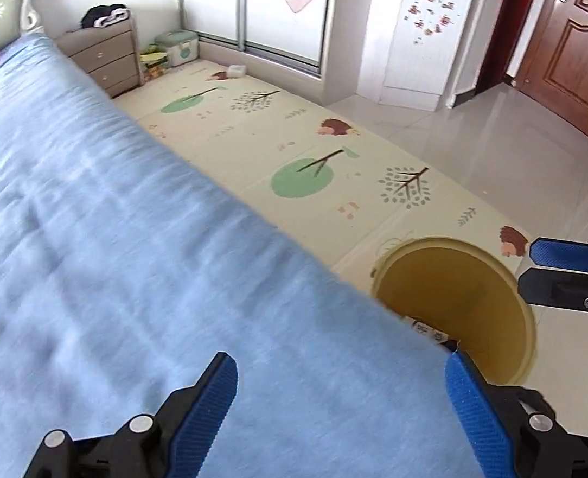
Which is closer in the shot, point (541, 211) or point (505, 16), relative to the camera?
point (541, 211)

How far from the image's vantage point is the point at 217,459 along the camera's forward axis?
0.372ft

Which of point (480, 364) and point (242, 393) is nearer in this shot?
point (242, 393)

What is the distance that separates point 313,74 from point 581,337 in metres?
1.41

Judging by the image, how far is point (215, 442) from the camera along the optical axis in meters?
0.12

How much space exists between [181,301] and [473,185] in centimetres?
116.4

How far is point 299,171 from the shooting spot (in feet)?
3.45

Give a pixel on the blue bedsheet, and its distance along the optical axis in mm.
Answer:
(123,261), 186 mm

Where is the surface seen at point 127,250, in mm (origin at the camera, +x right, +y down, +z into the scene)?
(-105, 5, 192)

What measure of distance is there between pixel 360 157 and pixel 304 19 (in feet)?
2.23

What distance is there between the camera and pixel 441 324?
0.67m

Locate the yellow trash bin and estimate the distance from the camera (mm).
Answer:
(454,282), 578 mm

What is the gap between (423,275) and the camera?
23.12 inches

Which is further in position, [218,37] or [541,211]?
[218,37]

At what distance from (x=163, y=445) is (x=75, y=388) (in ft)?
0.35

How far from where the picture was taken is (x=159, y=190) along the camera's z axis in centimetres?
23.0

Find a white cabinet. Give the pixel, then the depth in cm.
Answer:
[421, 27], 109.3 cm

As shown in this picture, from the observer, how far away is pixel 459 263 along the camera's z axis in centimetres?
54.1

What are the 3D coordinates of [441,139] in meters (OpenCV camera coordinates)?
(0.599, -0.427, 1.253)

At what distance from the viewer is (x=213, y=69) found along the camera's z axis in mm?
1633
